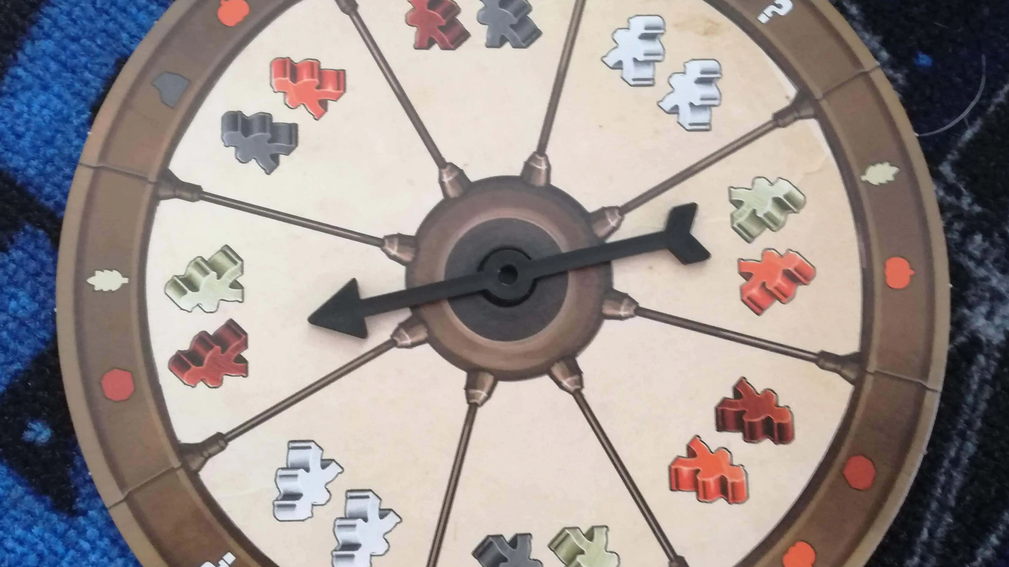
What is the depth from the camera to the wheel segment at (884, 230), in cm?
21.4
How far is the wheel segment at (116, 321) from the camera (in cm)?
20.8
